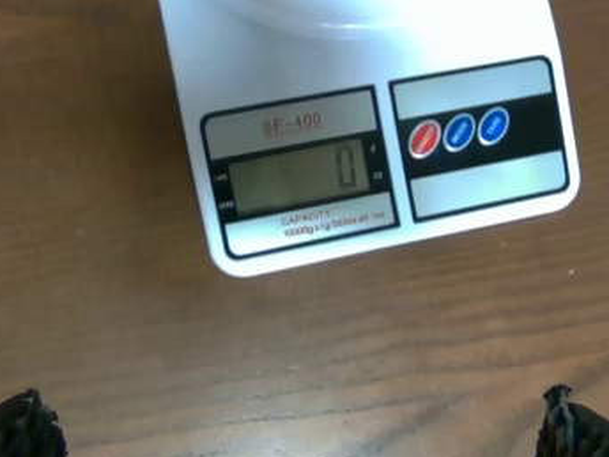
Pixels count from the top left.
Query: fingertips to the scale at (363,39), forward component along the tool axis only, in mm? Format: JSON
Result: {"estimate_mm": 159}
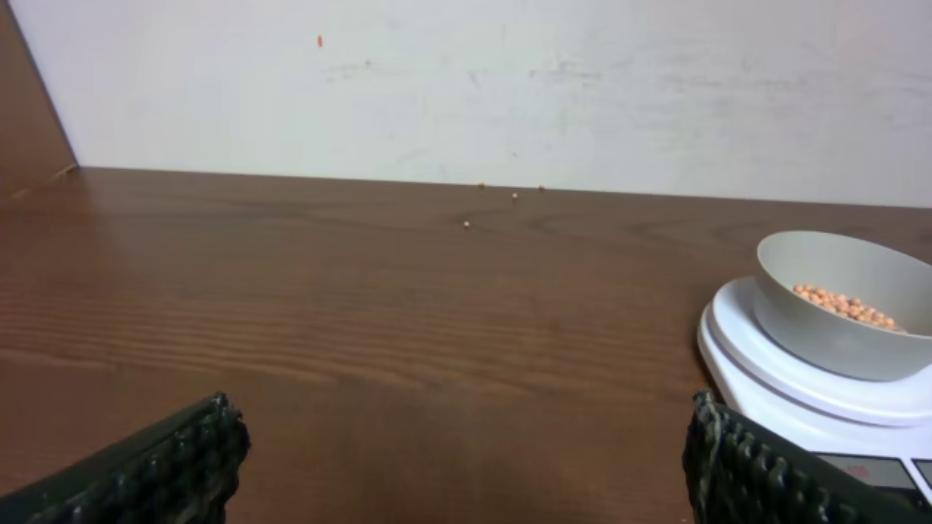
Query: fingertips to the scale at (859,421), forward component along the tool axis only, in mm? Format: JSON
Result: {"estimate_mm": 133}
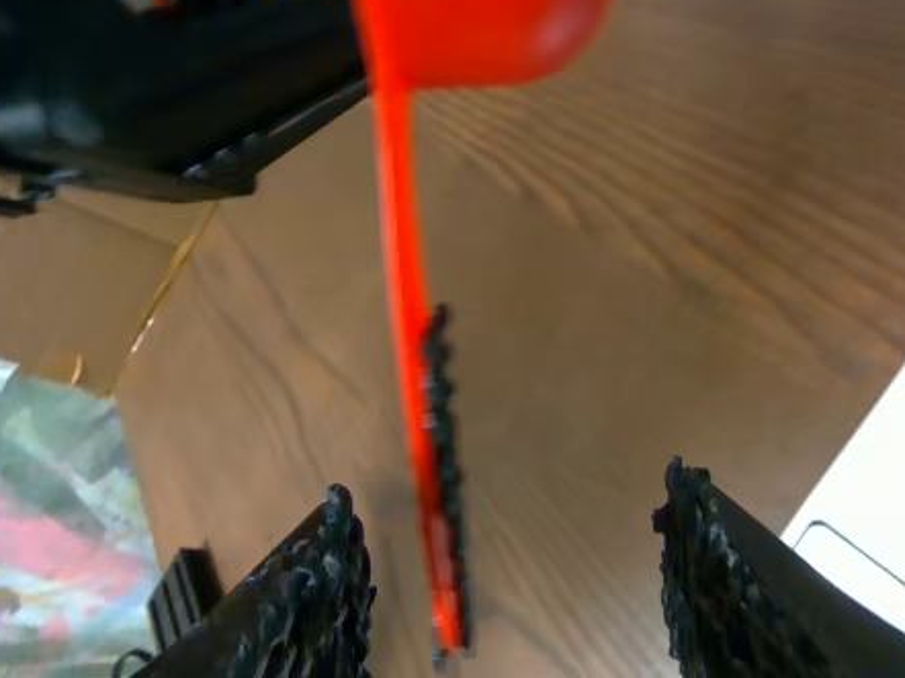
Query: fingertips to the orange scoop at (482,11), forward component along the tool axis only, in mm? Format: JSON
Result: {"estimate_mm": 15}
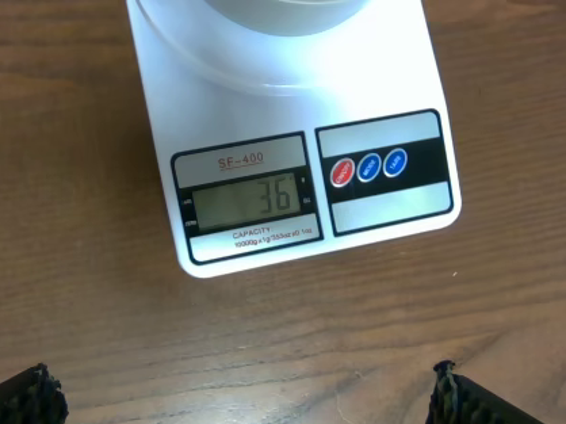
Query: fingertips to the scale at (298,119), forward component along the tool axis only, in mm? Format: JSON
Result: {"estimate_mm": 153}
